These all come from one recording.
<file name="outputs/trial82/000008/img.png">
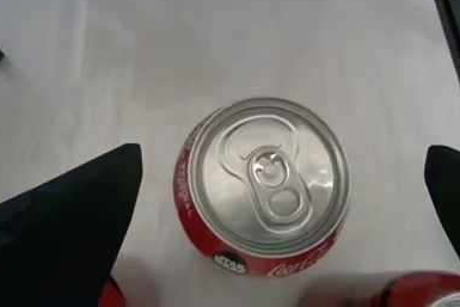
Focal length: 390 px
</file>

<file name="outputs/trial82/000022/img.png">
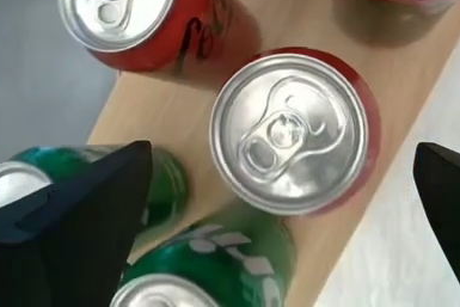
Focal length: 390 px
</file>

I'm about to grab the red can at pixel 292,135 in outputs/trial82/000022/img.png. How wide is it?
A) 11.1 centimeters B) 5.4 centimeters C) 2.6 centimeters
B
